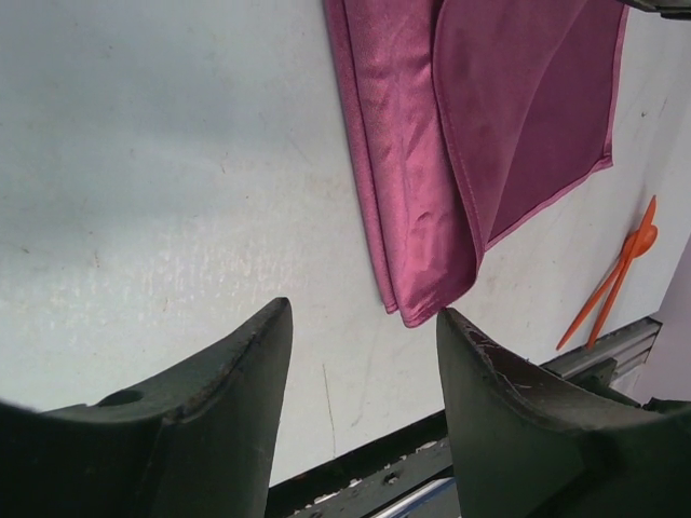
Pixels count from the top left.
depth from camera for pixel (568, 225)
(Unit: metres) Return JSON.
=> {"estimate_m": 0.383}
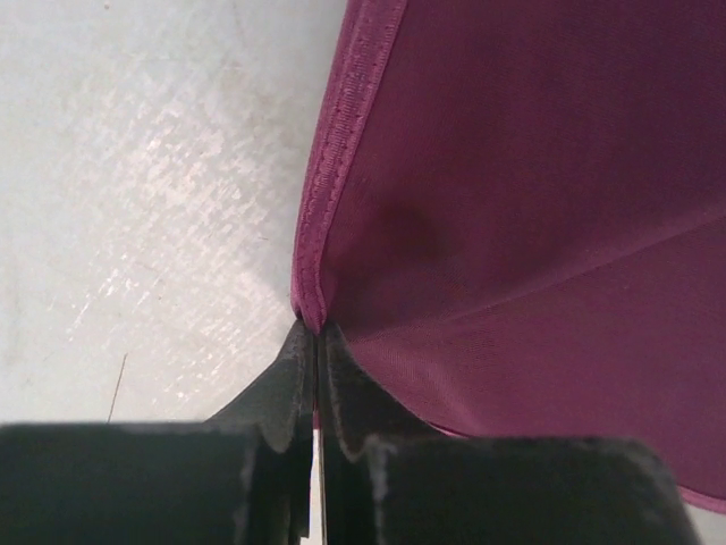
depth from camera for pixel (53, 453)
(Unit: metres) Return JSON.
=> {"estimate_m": 0.030}
